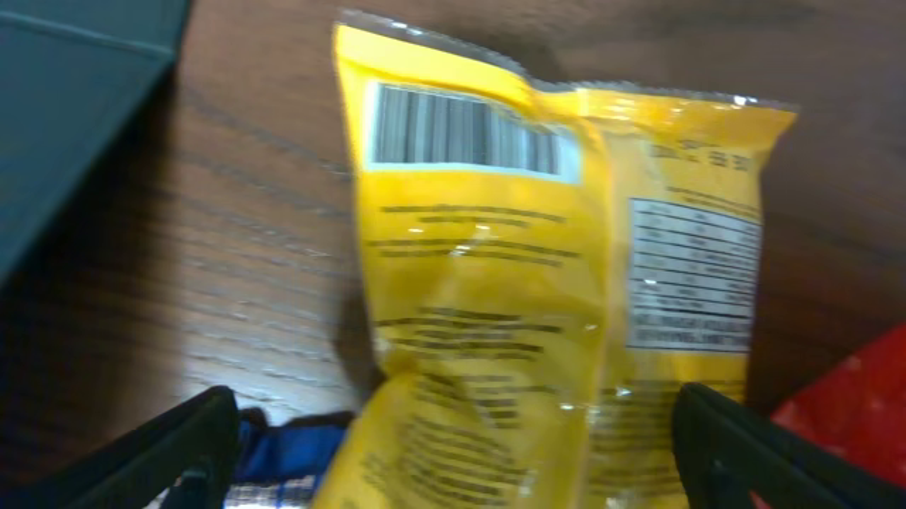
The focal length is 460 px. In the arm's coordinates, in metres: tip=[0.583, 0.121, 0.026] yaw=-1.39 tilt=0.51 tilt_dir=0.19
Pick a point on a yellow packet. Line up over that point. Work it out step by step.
Yellow packet: pixel (561, 211)
Where the gripper would land: (447, 420)
Error right in the image ≈ 0.022 m
Error up in the image ≈ 0.043 m
Image right, in the arm's axes = (cos(yaw), sin(yaw)) = (cos(-1.39), sin(-1.39)) = (0.180, -0.984)
Image up, in the arm's axes = (-sin(yaw), cos(yaw)) = (0.984, 0.180)
Move = error right · image right + error up · image up = 0.022 · (0.180, -0.984) + 0.043 · (0.984, 0.180) = (0.046, -0.014) m
Target = tip + move = (0.583, 0.121) + (0.046, -0.014) = (0.629, 0.107) m
Length of the move = √(0.046² + (-0.014)²) = 0.048 m
Lined up already (within 0.02 m)? 0.048 ≥ 0.02, so no
